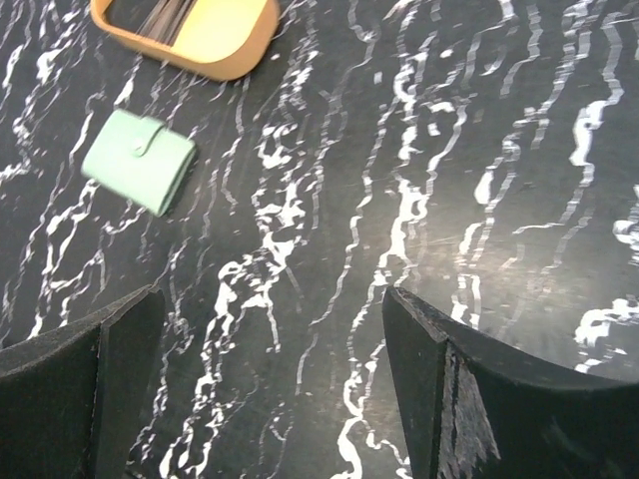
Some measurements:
The spot at (x=343, y=419) sits thirty-five centimetres from the camera.
Measured from the camera, the spot at (x=202, y=240) is forty centimetres away.
From the lens, the spot at (x=568, y=98) is about thirty-five centimetres away.
Of the spot at (x=434, y=197) and the spot at (x=146, y=119), the camera is farther from the spot at (x=146, y=119).
